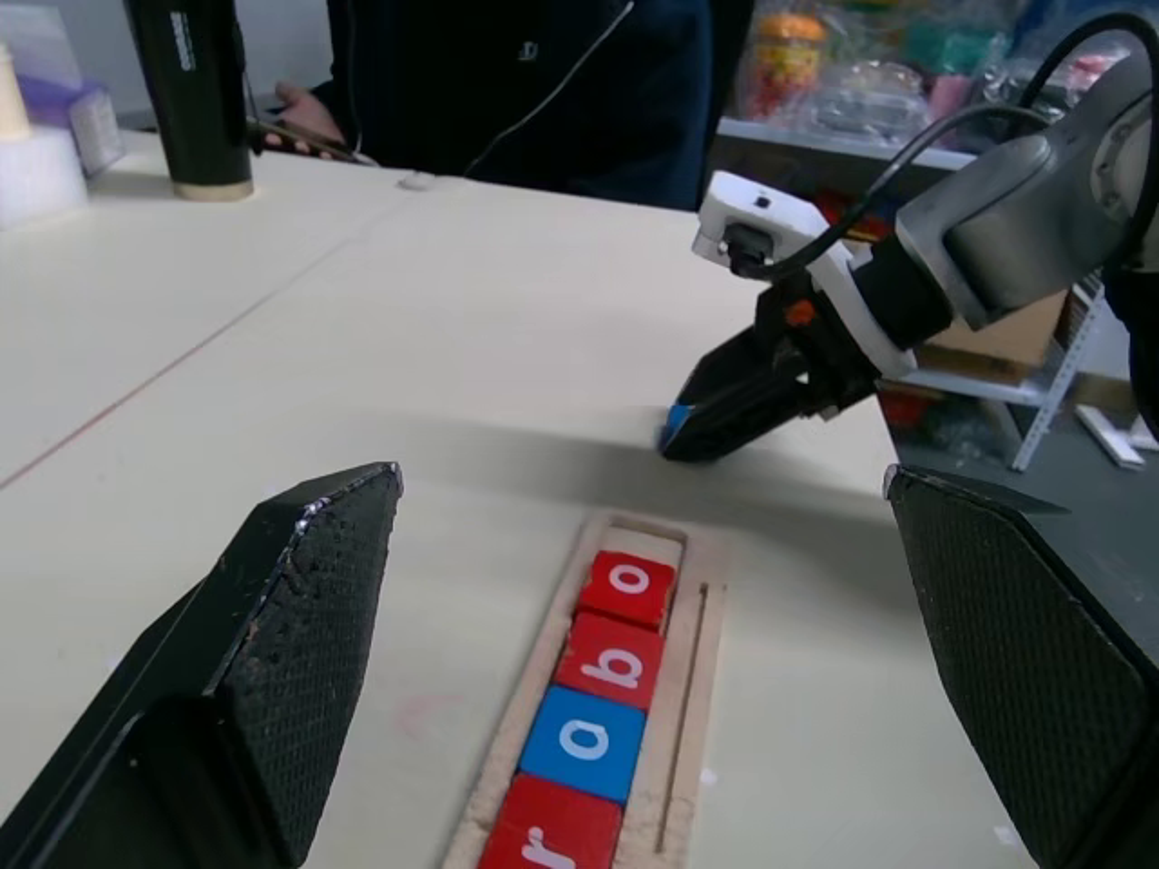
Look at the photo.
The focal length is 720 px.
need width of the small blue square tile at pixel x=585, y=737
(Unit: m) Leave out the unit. 0.032
